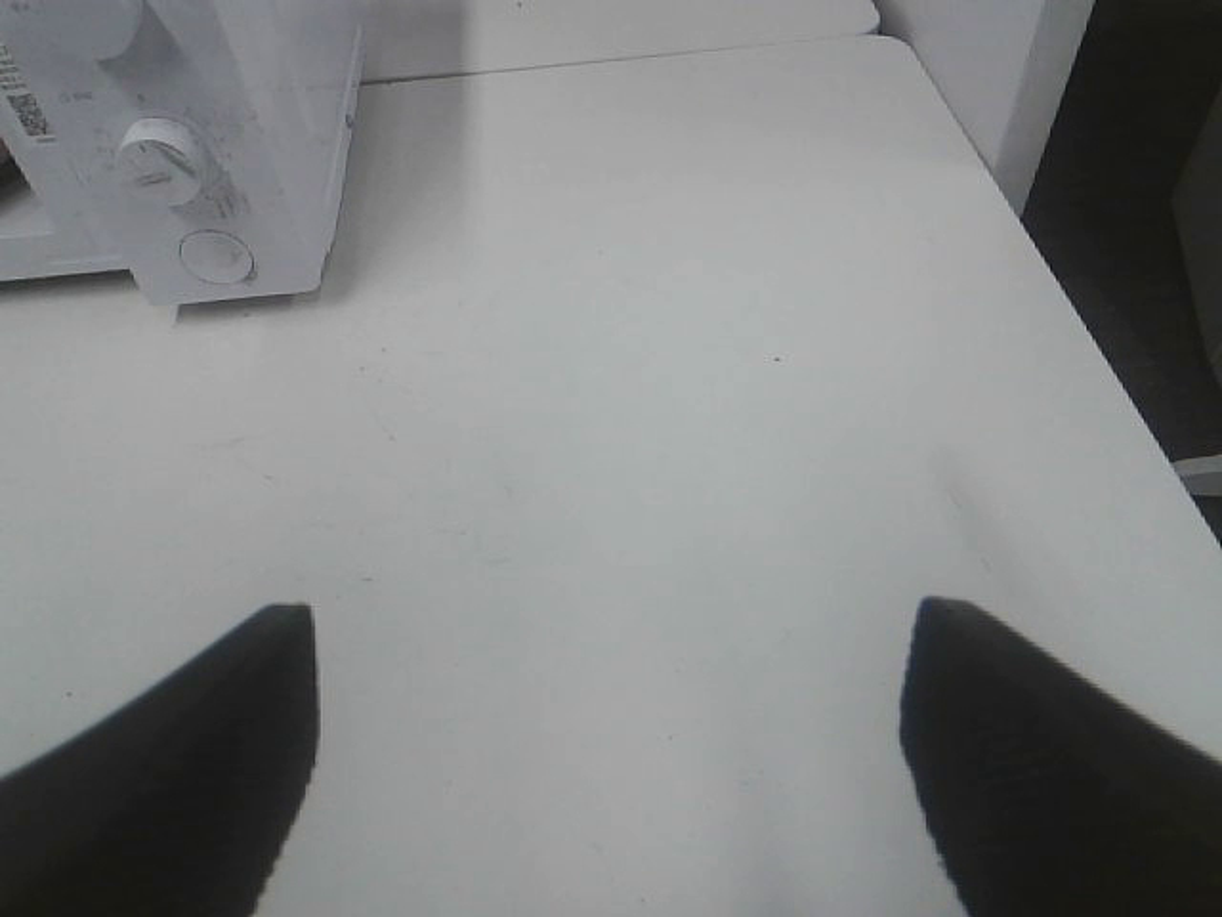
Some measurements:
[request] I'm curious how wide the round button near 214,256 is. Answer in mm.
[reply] 36 mm
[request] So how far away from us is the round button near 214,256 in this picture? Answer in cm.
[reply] 49.6 cm
